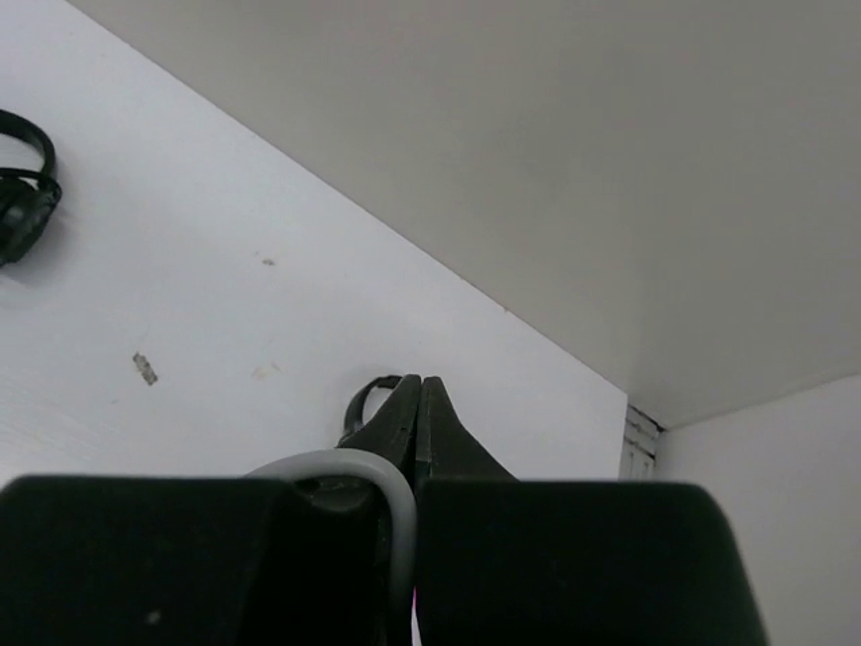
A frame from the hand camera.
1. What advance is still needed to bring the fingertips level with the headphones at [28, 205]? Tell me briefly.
Still 9.9 in.
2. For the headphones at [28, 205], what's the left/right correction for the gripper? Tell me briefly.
Looks like 12.7 in left.
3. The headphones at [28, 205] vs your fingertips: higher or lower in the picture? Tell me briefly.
In the picture, the headphones at [28, 205] appears higher than the fingertips.
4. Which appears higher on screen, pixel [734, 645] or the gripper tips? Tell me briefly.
In the 2D image, the gripper tips appear higher than pixel [734, 645].
